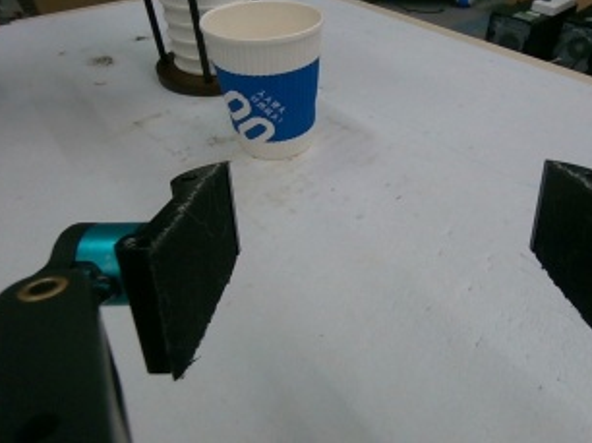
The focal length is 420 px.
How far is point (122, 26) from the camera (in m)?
0.510
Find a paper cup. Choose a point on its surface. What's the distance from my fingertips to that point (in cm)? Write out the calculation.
Where the fingertips would meet: pixel (385, 234), depth ≈ 11.2 cm
Paper cup: pixel (242, 43), depth ≈ 24.2 cm
Forward = object depth - fingertip depth = 24.2 - 11.2 = 13.0 cm
Right of the fingertips ≈ -7.2 cm
Down from the fingertips ≈ -10.3 cm
Total distance = √(forward² + right² + down²) = √(13.0² + (-7.2)² + (-10.3)²) = 18.1 cm
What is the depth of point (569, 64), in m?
1.596
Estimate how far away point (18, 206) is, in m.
0.265
